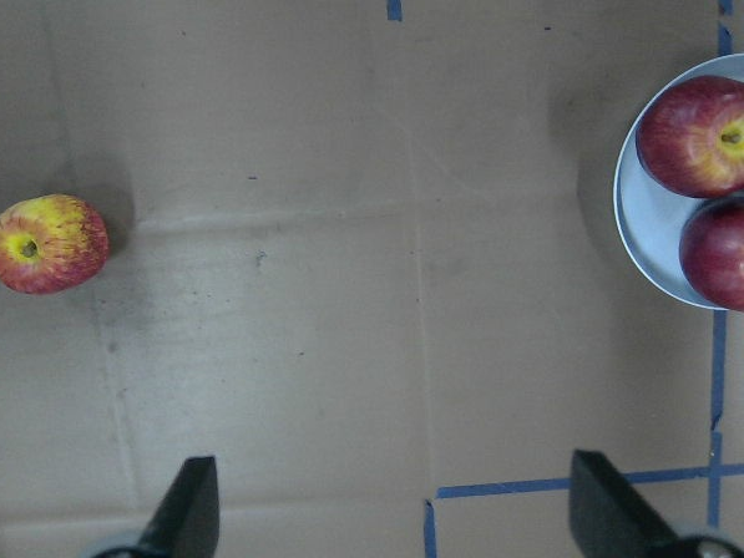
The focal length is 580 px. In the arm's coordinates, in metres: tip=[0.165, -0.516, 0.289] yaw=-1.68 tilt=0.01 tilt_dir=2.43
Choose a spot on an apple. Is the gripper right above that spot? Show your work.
Apple: at (47, 241)
Going straight down, the gripper lands at: (367, 296)
Gap right in the picture ≈ -0.205 m
Gap up in the picture ≈ 0.053 m
Picture right, in the arm's axes = (cos(yaw), sin(yaw)) = (cos(-1.68), sin(-1.68)) = (-0.109, -0.994)
Picture up, in the arm's axes = (-sin(yaw), cos(yaw)) = (0.994, -0.109)
Move = gap right × picture right + gap up × picture up = -0.205 × (-0.109, -0.994) + 0.053 × (0.994, -0.109) = (0.075, 0.198) m
Target = tip + move = (0.165, -0.516) + (0.075, 0.198) = (0.240, -0.318) m
Distance to move = √(0.075² + 0.198²) = 0.212 m
Lined up (within 0.02 m)? 0.212 ≥ 0.02, so no
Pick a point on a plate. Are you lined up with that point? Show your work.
Plate: at (651, 214)
Going straight down, the gripper lands at: (367, 296)
Gap right in the picture ≈ 0.211 m
Gap up in the picture ≈ 0.056 m
Picture right, in the arm's axes = (cos(yaw), sin(yaw)) = (cos(-1.68), sin(-1.68)) = (-0.109, -0.994)
Picture up, in the arm's axes = (-sin(yaw), cos(yaw)) = (0.994, -0.109)
Move = gap right × picture right + gap up × picture up = 0.211 × (-0.109, -0.994) + 0.056 × (0.994, -0.109) = (0.033, -0.216) m
Target = tip + move = (0.165, -0.516) + (0.033, -0.216) = (0.198, -0.732) m
Distance to move = √(0.033² + (-0.216)²) = 0.219 m
Lined up (within 0.02 m)? 0.219 ≥ 0.02, so no
